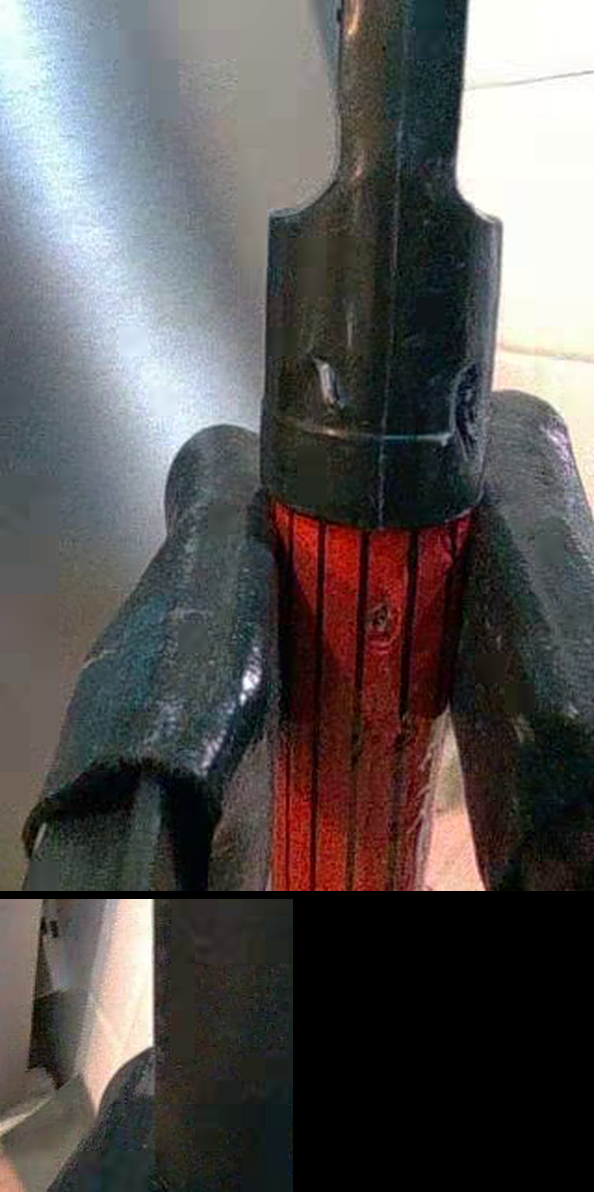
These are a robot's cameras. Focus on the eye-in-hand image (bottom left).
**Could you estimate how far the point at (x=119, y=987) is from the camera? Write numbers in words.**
Seven hundred one millimetres

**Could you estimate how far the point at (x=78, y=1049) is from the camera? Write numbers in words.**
Eight hundred forty millimetres

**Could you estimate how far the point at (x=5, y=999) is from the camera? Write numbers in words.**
Six hundred sixty-nine millimetres

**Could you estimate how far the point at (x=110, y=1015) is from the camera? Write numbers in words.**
Seven hundred thirty-nine millimetres

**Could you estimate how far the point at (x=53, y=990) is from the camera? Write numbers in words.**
Seven hundred sixty-nine millimetres

